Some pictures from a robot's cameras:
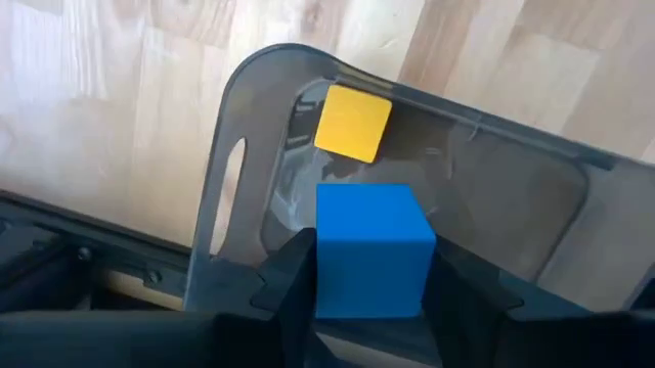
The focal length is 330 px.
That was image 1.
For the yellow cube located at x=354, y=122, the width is 0.030 metres.
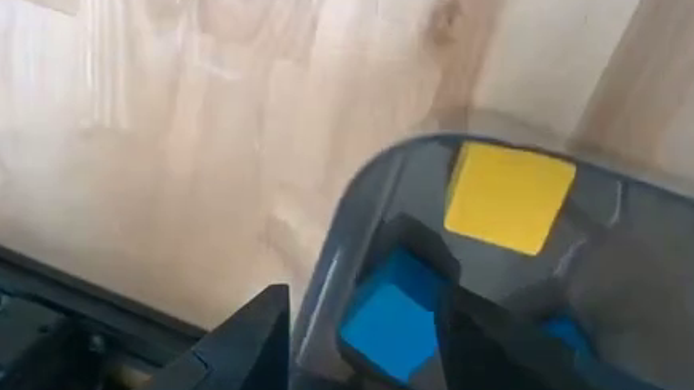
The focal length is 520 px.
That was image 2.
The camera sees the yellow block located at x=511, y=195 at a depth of 0.152 metres.
